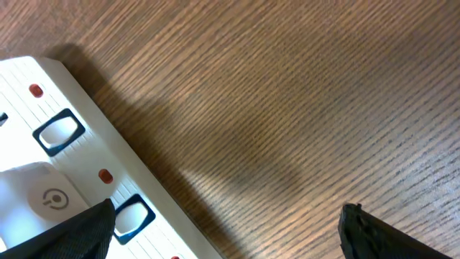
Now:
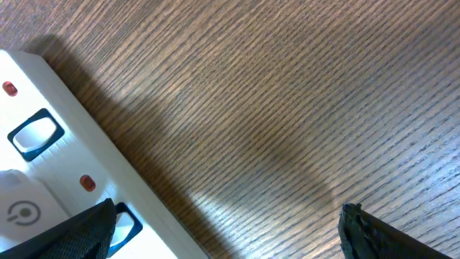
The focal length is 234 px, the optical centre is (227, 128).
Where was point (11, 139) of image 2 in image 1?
[36, 136]
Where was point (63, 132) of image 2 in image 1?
[84, 130]
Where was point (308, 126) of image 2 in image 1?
[302, 127]
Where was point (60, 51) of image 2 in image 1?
[79, 58]
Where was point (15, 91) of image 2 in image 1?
[41, 92]
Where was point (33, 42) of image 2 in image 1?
[53, 49]
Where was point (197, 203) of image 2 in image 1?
[203, 196]
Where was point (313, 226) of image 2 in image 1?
[307, 216]
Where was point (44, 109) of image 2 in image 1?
[67, 109]
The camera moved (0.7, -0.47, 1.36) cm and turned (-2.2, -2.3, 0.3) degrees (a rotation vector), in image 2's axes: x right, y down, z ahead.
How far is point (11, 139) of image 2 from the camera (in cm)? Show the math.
Match in image 1: (36, 136)
Lens distortion: small
Corrected for the turn = (36, 136) rotated by (2.2, 2.3, -0.3) degrees = (51, 128)
Parallax in x = 51 - 11 = 40 px
Pixels from centre = 51 - 227 = -176 px
Depth = (focal length * move right - pixels from centre * move ahead) / parallax = (234 * 0.7 - (-176) * 1.36) / 40 = (163.8 - (-239.36)) / 40 = 403.16 / 40 = 10.1 cm
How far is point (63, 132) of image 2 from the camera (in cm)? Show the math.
Match in image 1: (84, 130)
Lens distortion: small
Corrected for the turn = (84, 130) rotated by (2.2, 2.3, -0.3) degrees = (97, 122)
Parallax in x = 97 - 63 = 34 px
Pixels from centre = 97 - 227 = -130 px
Depth = (focal length * move right - pixels from centre * move ahead) / parallax = (234 * 0.7 - (-130) * 1.36) / 34 = (163.8 - (-176.8)) / 34 = 340.6 / 34 = 10.0 cm
